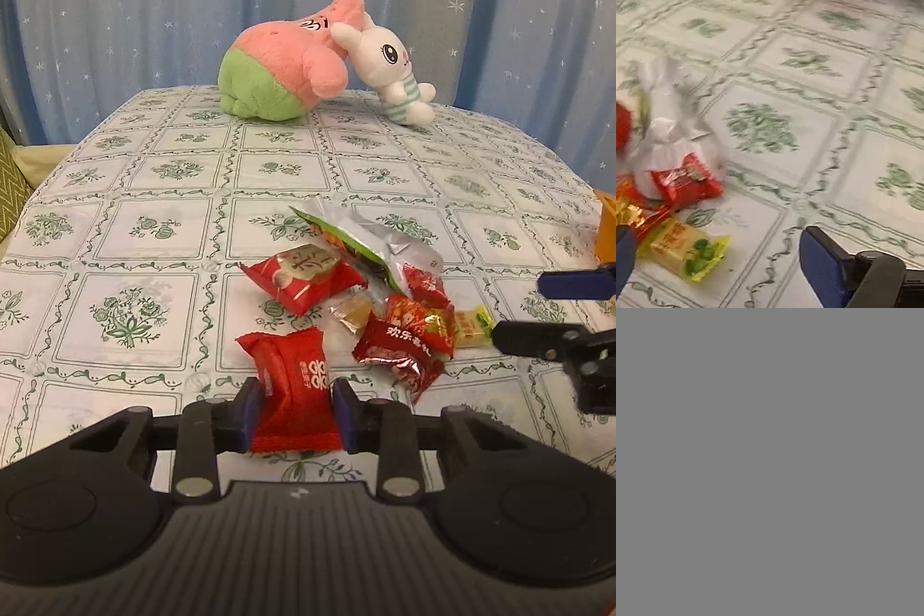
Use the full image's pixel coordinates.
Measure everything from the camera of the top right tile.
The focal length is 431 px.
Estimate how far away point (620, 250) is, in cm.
11.2
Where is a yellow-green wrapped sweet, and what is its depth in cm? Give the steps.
Position in the image: (686, 249)
Edge pixels: (646, 237), (719, 263)
Apparent span = √((719 − 646)² + (263 − 237)²) = 77 px
Physical span ≈ 3.7 cm
Distance = focal length × physical span ÷ apparent span = 431 × 3.7 ÷ 77 = 20.7 cm
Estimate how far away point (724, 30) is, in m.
0.362
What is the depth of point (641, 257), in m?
0.204
